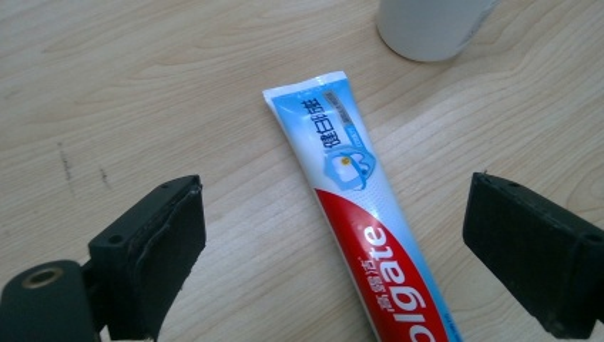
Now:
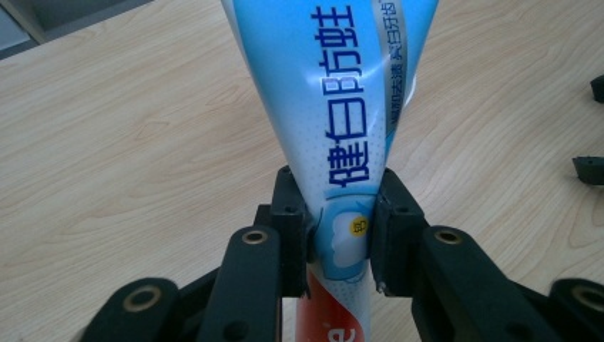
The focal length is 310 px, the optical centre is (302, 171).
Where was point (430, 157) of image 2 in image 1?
[526, 32]
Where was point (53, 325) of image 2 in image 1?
[131, 160]
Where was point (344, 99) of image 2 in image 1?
moved
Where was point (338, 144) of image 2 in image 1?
moved
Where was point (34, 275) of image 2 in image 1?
[106, 114]
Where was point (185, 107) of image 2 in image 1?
out of view
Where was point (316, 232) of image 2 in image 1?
moved
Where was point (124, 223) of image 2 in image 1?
[193, 72]
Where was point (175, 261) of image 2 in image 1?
[250, 112]
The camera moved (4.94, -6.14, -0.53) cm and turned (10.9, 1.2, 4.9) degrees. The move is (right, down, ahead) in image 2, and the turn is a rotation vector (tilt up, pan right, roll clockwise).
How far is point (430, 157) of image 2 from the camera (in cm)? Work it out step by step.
Same point in image 1: (526, 32)
Lens distortion: small
With the camera's turn undone = (526, 32) rotated by (-10.9, -1.2, -4.9) degrees = (493, 83)
Disparity in y = 83 − 157 = -74 px
Pixels from centre = 83 − 171 = -88 px
Depth = (focal length × move down − pixels from centre × move ahead) ÷ disparity = (310 × (-6.14) − (-88) × (-0.53)) ÷ (-74) = (-1903.4 − 46.64) ÷ (-74) = -1950.04 ÷ (-74) = 26.4 cm
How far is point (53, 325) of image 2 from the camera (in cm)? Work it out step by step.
Same point in image 1: (131, 160)
Lens distortion: small
With the camera's turn undone = (131, 160) rotated by (-10.9, -1.2, -4.9) degrees = (122, 235)
Disparity in y = 235 − 325 = -90 px
Pixels from centre = 235 − 171 = 64 px
Depth = (focal length × move down − pixels from centre × move ahead) ÷ disparity = (310 × (-6.14) − 64 × (-0.53)) ÷ (-90) = (-1903.4 − (-33.92)) ÷ (-90) = -1869.48 ÷ (-90) = 20.8 cm
